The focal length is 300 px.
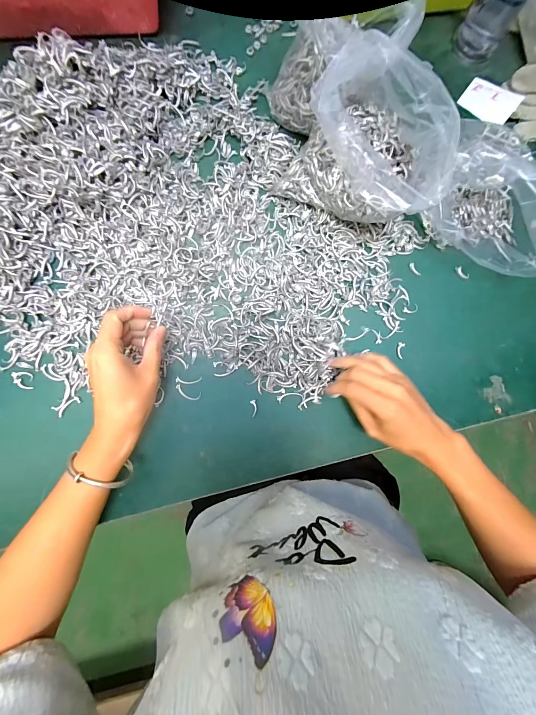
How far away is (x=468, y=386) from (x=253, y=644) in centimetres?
35.8

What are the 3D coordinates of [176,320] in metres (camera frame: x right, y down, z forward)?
(-0.112, -0.044, 0.362)

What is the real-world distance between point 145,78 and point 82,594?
4.428ft

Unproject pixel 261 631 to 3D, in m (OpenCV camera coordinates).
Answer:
(-0.004, 0.170, 0.184)

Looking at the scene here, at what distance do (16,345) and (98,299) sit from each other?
11.0 cm

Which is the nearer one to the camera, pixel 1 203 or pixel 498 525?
pixel 498 525

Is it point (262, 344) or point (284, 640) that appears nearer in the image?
point (284, 640)

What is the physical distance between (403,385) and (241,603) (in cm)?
23.1

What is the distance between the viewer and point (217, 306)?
0.377 m

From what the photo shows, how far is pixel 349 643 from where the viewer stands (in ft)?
0.570

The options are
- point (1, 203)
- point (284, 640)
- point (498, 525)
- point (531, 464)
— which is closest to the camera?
point (284, 640)

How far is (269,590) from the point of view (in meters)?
0.204

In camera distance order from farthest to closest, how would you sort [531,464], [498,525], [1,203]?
[531,464] > [1,203] > [498,525]

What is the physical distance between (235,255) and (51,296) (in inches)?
9.03

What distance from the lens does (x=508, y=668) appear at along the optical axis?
0.161 metres

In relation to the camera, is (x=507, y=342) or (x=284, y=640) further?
(x=507, y=342)

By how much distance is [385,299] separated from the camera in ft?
1.255

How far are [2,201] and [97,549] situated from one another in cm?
111.4

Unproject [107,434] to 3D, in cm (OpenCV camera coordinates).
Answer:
(-14.1, 6.8, 26.2)

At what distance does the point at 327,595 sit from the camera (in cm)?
19.6

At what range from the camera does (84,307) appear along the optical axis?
0.359 m

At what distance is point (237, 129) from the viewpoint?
1.312 feet

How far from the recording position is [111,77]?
0.363m
